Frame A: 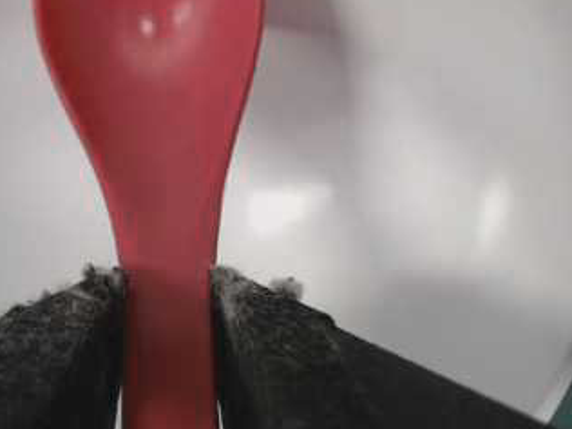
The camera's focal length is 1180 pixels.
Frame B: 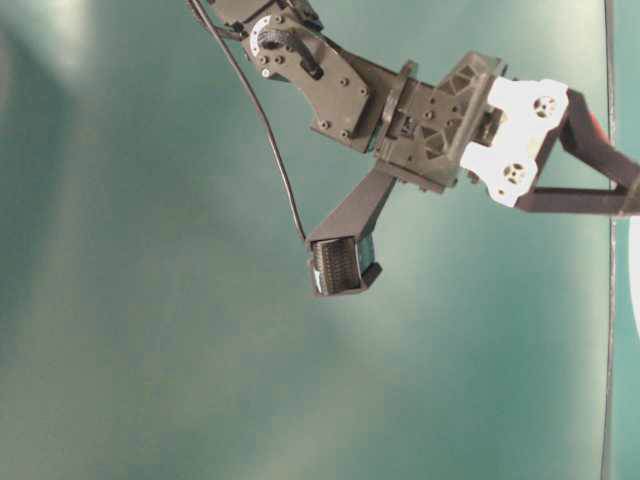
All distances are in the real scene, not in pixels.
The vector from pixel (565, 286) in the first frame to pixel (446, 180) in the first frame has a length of 0.037 m.
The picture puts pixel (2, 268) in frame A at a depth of 0.229 m.
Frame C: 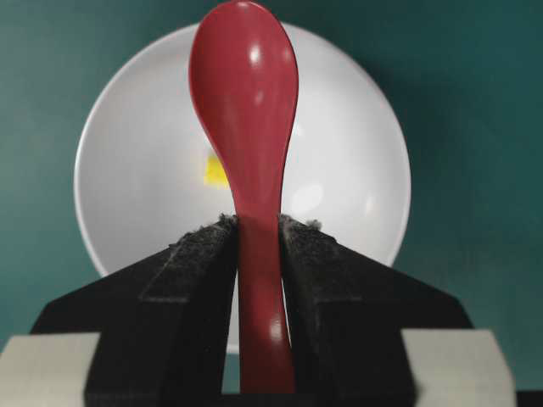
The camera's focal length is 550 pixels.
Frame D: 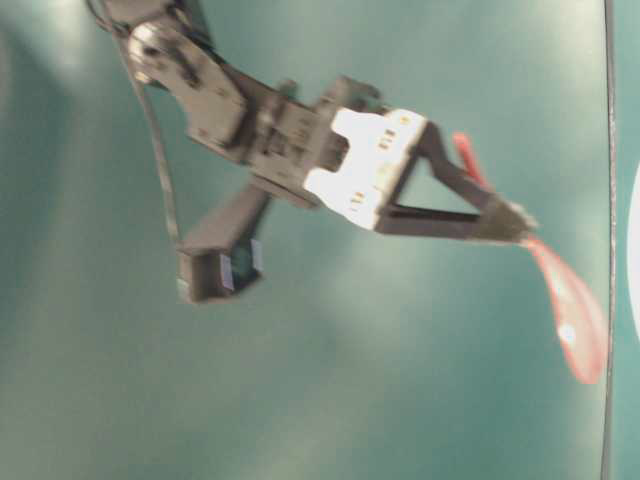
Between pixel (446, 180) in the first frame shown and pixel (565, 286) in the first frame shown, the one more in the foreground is pixel (565, 286) in the first frame shown.
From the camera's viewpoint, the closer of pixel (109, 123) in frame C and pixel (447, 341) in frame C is pixel (447, 341) in frame C.
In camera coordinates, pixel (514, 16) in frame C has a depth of 0.300 m.
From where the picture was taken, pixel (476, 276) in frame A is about 0.187 m away.
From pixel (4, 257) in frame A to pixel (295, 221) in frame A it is 0.058 m.
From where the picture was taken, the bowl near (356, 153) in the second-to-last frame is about 0.277 m away.
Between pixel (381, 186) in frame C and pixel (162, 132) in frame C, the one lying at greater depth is pixel (162, 132) in frame C.
